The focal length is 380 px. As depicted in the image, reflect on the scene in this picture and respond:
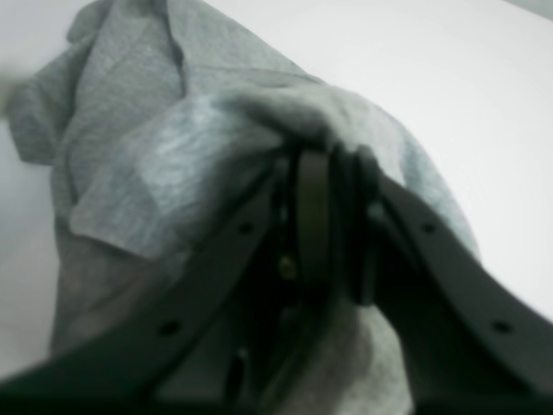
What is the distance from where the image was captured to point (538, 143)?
33.8cm

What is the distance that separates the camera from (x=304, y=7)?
0.381 meters

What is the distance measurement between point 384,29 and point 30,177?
0.339 m

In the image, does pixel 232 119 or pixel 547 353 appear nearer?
pixel 547 353

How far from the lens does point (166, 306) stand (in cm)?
6.8

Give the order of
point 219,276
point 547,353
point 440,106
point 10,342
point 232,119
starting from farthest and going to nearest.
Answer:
point 440,106
point 10,342
point 232,119
point 219,276
point 547,353

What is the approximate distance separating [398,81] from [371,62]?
0.032m

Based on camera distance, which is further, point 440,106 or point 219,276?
point 440,106

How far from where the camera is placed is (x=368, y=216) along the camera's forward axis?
90 mm

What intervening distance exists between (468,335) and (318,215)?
0.050 metres

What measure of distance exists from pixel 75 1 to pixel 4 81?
9.7 centimetres

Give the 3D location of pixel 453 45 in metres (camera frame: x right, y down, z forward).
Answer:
(0.194, -0.177, 0.383)

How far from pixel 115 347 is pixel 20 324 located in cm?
22.6

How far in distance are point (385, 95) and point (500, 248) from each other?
0.171m

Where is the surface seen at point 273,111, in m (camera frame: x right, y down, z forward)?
(-0.001, -0.031, 0.124)

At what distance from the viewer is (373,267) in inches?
3.69

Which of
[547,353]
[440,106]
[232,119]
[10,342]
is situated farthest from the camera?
[440,106]

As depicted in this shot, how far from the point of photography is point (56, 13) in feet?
1.125

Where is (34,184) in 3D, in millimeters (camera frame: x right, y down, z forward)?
(-158, -16, 280)

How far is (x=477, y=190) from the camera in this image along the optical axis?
309mm

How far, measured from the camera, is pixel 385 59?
362mm

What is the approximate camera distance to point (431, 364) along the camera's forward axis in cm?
6.8

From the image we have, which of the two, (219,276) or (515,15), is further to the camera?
(515,15)
